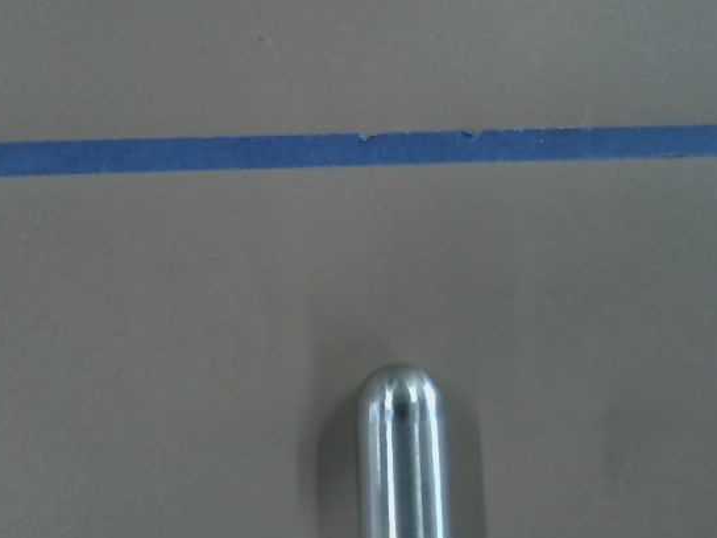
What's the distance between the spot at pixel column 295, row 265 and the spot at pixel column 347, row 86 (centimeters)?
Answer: 5.5
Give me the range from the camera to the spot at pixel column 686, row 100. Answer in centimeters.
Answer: 19.1
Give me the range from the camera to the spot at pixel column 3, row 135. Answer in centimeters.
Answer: 17.2
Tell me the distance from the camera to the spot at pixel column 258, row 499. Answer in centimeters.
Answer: 17.6
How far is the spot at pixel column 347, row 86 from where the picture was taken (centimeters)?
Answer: 18.1
